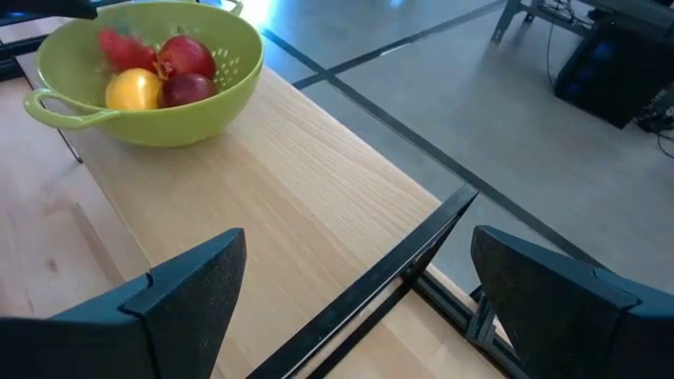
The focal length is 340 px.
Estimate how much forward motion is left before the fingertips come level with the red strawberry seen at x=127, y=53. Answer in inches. 8.0 inches.
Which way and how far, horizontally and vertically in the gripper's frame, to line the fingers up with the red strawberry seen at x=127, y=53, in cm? Left by 18.1 centimetres, up by 6.2 centimetres.
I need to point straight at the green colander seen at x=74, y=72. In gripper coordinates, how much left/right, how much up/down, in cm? Left by 20.4 centimetres, up by 4.8 centimetres.
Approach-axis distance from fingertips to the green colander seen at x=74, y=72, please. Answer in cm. 16.8 centimetres.
